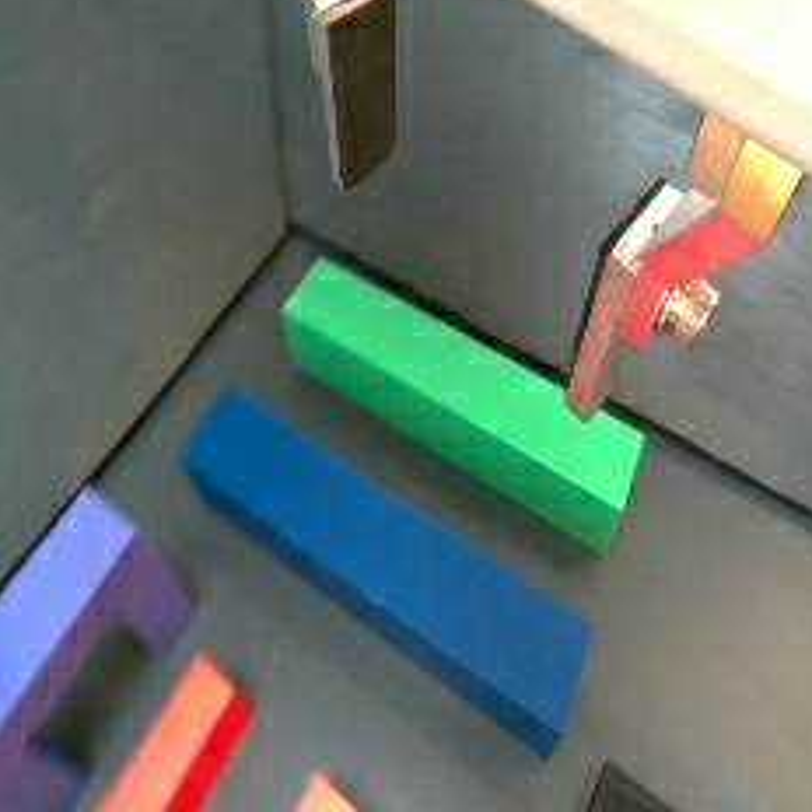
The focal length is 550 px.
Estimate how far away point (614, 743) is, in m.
0.240
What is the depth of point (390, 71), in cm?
15.0
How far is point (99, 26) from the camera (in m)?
0.310
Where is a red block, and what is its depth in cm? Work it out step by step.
Pixel: (194, 736)
Edge pixels: (148, 729), (218, 775)
Apparent span = √((218 - 148)² + (775 - 729)²) = 84 px
Physical span ≈ 3.4 cm
Distance from the camera = focal length · physical span / apparent span = 550 · 3.4 / 84 = 22.3 cm
